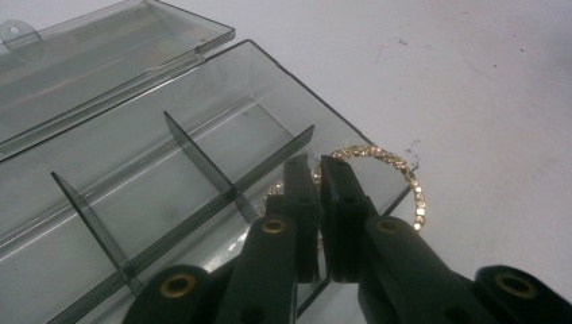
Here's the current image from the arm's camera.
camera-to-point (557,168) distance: 21.4 cm
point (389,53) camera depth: 25.2 cm
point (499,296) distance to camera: 5.3 cm
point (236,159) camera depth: 17.9 cm
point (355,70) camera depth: 23.5 cm
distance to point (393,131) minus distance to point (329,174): 11.7 cm
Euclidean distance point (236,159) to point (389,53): 16.7 cm
